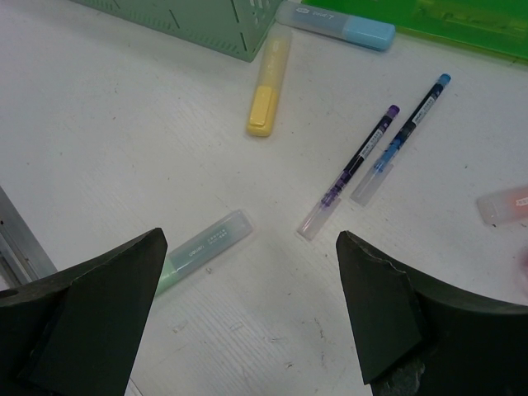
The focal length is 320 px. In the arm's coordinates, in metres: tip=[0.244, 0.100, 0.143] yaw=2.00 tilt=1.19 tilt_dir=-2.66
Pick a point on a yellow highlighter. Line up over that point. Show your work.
Yellow highlighter: pixel (268, 82)
Spot straight below the gripper: (276, 267)
Offset right in the picture: about -0.004 m
Offset up in the picture: about 0.169 m
Picture right, in the arm's axes = (cos(yaw), sin(yaw)) = (cos(2.00), sin(2.00)) = (-0.416, 0.909)
Picture up, in the arm's axes = (-sin(yaw), cos(yaw)) = (-0.909, -0.416)
Move = offset right * picture right + offset up * picture up = -0.004 * (-0.416, 0.909) + 0.169 * (-0.909, -0.416) = (-0.152, -0.074) m
Target = tip + move = (0.244, 0.100) + (-0.152, -0.074) = (0.092, 0.026) m
Length of the move = sqrt((-0.152)^2 + (-0.074)^2) = 0.169 m
Lined up already (within 0.02 m)? 0.169 >= 0.02, so no
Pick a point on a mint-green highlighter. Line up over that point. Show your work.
Mint-green highlighter: pixel (203, 251)
Spot straight below the gripper: (276, 267)
Offset right in the picture: about -0.063 m
Offset up in the picture: about 0.014 m
Picture right, in the arm's axes = (cos(yaw), sin(yaw)) = (cos(2.00), sin(2.00)) = (-0.416, 0.909)
Picture up, in the arm's axes = (-sin(yaw), cos(yaw)) = (-0.909, -0.416)
Move = offset right * picture right + offset up * picture up = -0.063 * (-0.416, 0.909) + 0.014 * (-0.909, -0.416) = (0.013, -0.063) m
Target = tip + move = (0.244, 0.100) + (0.013, -0.063) = (0.257, 0.037) m
Length of the move = sqrt(0.013^2 + (-0.063)^2) = 0.064 m
Lined up already (within 0.02 m)? 0.064 >= 0.02, so no
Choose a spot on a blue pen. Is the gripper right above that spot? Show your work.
Blue pen: pixel (404, 135)
Spot straight below the gripper: (276, 267)
Offset right in the picture: about 0.113 m
Offset up in the picture: about 0.110 m
Picture right, in the arm's axes = (cos(yaw), sin(yaw)) = (cos(2.00), sin(2.00)) = (-0.416, 0.909)
Picture up, in the arm's axes = (-sin(yaw), cos(yaw)) = (-0.909, -0.416)
Move = offset right * picture right + offset up * picture up = 0.113 * (-0.416, 0.909) + 0.110 * (-0.909, -0.416) = (-0.147, 0.057) m
Target = tip + move = (0.244, 0.100) + (-0.147, 0.057) = (0.097, 0.157) m
Length of the move = sqrt((-0.147)^2 + 0.057^2) = 0.158 m
Lined up (within 0.02 m)? 0.158 >= 0.02, so no
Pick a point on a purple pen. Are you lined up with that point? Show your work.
Purple pen: pixel (351, 169)
Spot straight below the gripper: (276, 267)
Offset right in the picture: about 0.067 m
Offset up in the picture: about 0.081 m
Picture right, in the arm's axes = (cos(yaw), sin(yaw)) = (cos(2.00), sin(2.00)) = (-0.416, 0.909)
Picture up, in the arm's axes = (-sin(yaw), cos(yaw)) = (-0.909, -0.416)
Move = offset right * picture right + offset up * picture up = 0.067 * (-0.416, 0.909) + 0.081 * (-0.909, -0.416) = (-0.102, 0.027) m
Target = tip + move = (0.244, 0.100) + (-0.102, 0.027) = (0.142, 0.127) m
Length of the move = sqrt((-0.102)^2 + 0.027^2) = 0.106 m
Lined up (within 0.02 m)? 0.106 >= 0.02, so no
